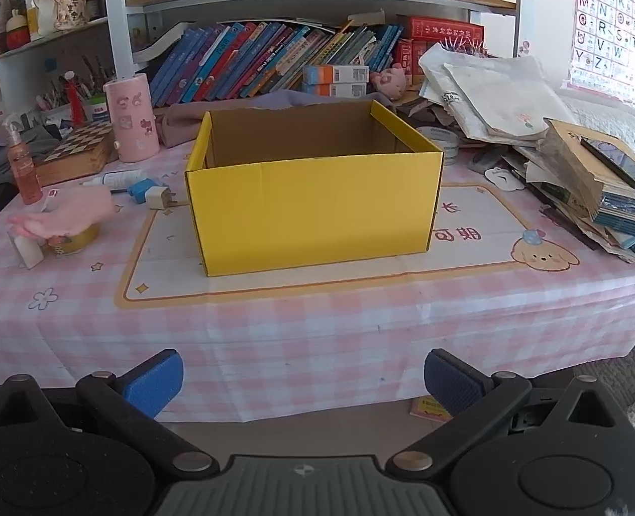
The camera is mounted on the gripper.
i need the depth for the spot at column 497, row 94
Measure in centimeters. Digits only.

64.4

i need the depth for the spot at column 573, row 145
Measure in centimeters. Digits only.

44.7

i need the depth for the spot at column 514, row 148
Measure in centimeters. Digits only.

59.1

